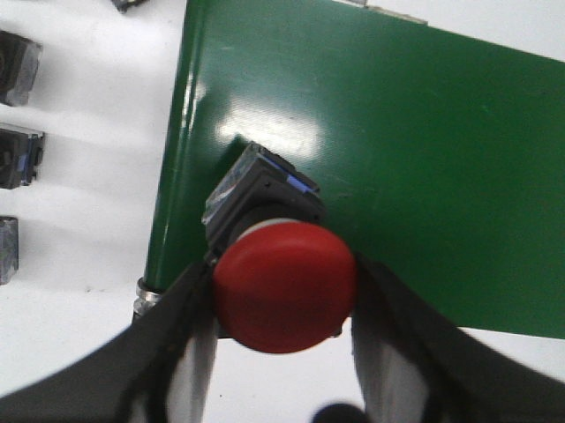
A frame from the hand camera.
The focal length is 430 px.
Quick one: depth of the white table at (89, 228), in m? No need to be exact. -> I'd say 0.26 meters.
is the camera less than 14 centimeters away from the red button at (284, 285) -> yes
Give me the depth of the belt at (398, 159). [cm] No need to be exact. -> It's roughly 22 centimeters from the lens.
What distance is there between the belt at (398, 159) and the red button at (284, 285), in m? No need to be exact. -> approx 0.13 meters
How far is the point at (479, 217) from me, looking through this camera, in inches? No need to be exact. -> Approximately 9 inches.
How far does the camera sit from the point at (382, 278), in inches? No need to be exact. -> It's 4 inches away.
